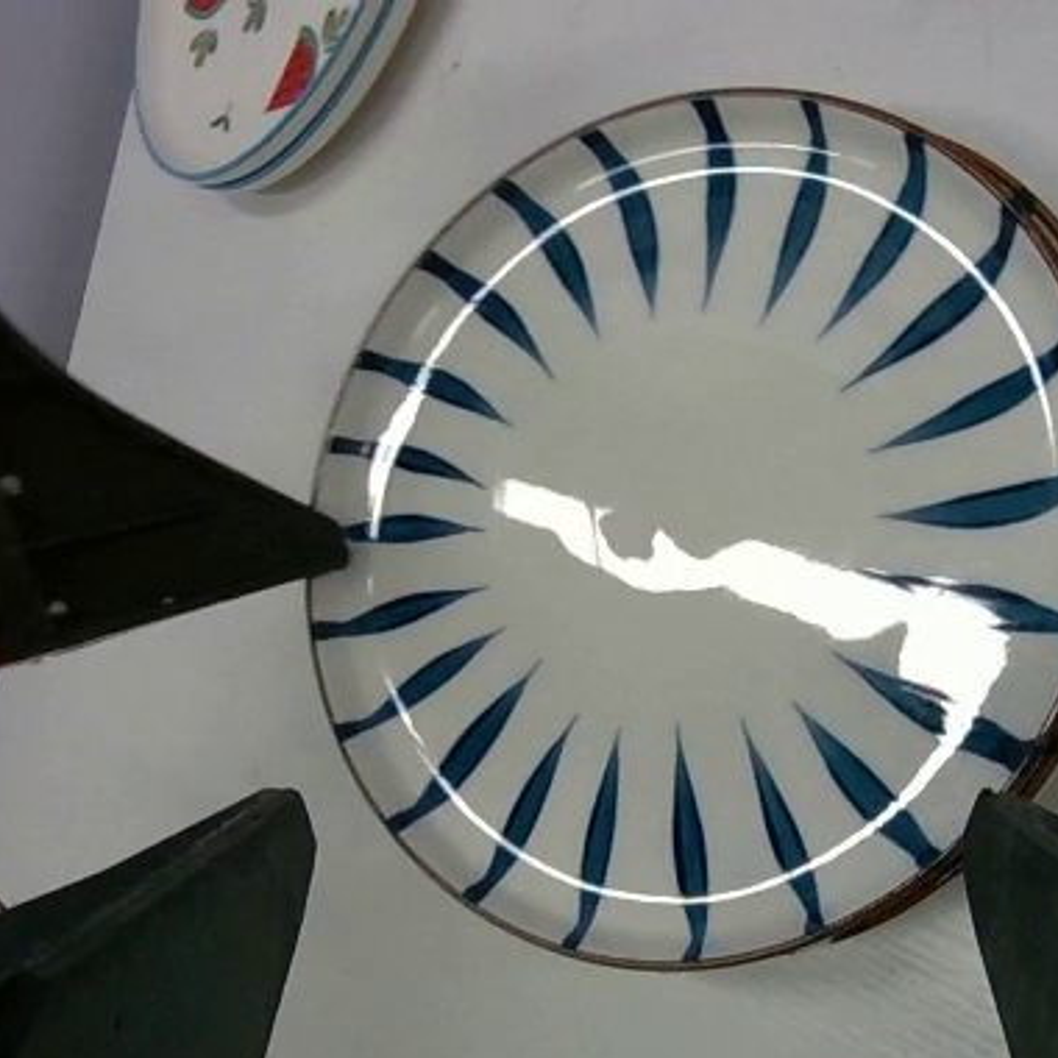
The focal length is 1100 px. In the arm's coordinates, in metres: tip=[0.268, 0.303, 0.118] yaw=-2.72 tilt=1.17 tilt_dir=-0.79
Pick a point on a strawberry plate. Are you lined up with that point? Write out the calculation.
Strawberry plate: at (265, 84)
Spot straight below the gripper: (933, 831)
Error right in the picture ≈ -0.267 m
Error up in the picture ≈ 0.304 m
Picture right, in the arm's axes = (cos(yaw), sin(yaw)) = (cos(-2.72), sin(-2.72)) = (-0.912, -0.409)
Picture up, in the arm's axes = (-sin(yaw), cos(yaw)) = (0.409, -0.912)
Move = error right × picture right + error up × picture up = -0.267 × (-0.912, -0.409) + 0.304 × (0.409, -0.912) = (0.368, -0.168) m
Goal = tip + move = (0.268, 0.303) + (0.368, -0.168) = (0.636, 0.135) m
Length of the move = √(0.368² + (-0.168)²) = 0.405 m
Lined up (within 0.02 m)? 0.405 ≥ 0.02, so no
